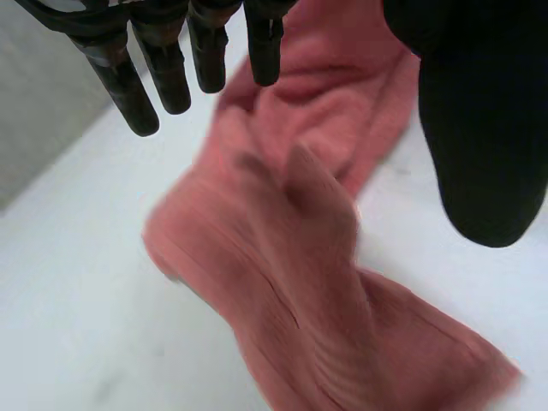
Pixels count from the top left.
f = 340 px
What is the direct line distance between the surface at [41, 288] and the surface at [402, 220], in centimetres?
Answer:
approx. 39.6 cm
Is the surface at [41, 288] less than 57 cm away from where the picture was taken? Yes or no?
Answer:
yes
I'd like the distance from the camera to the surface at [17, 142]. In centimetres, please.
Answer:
approx. 63.9 cm
